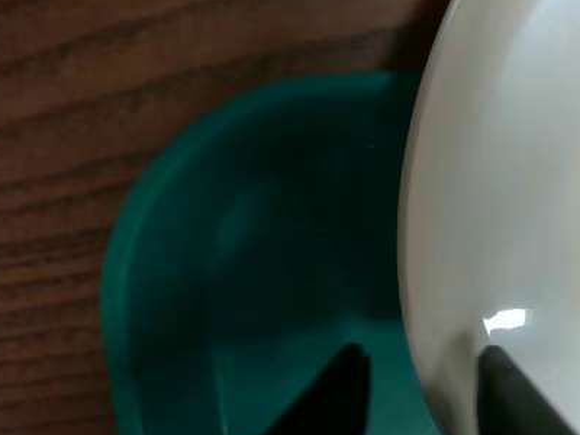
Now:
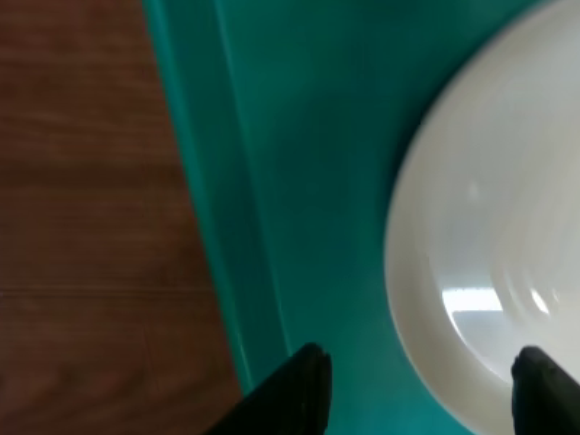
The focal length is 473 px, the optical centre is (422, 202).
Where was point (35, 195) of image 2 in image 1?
out of view
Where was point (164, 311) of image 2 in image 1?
out of view
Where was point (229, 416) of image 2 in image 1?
on the gripper
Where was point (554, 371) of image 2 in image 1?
on the gripper
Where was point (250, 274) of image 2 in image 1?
out of view
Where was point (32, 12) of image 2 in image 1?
out of view
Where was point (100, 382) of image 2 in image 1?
out of view
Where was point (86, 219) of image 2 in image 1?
out of view
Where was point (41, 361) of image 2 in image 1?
out of view
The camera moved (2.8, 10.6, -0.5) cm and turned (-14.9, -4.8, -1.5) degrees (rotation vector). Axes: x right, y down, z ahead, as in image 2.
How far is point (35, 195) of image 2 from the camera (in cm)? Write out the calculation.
In image 1: out of view, so can't triangulate
Depth ≈ 16.7 cm
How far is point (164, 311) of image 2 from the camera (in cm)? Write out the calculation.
In image 1: out of view, so can't triangulate
Depth ≈ 18.4 cm
